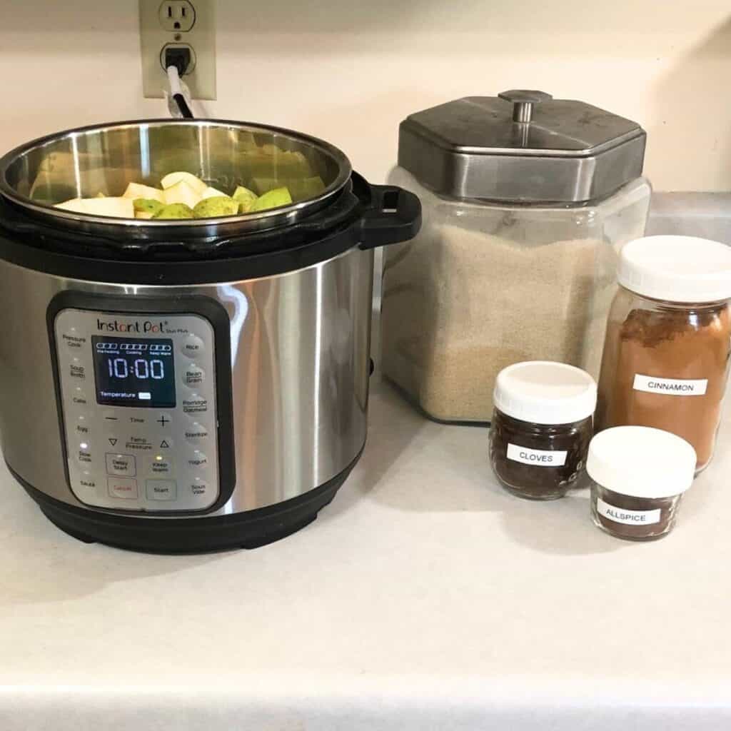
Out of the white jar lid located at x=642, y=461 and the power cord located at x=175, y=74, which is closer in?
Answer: The white jar lid is closer.
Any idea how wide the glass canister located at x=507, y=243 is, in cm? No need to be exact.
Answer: Probably around 19 centimetres.
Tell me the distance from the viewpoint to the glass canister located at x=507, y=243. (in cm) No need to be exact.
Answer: The camera is 115 centimetres from the glass canister located at x=507, y=243.
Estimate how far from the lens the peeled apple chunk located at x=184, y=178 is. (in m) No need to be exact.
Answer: Maybe 1.14 metres.
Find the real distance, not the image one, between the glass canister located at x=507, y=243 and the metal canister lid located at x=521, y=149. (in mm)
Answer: It's about 76 millimetres.
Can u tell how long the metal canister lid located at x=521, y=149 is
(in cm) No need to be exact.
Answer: Looks like 18 centimetres.
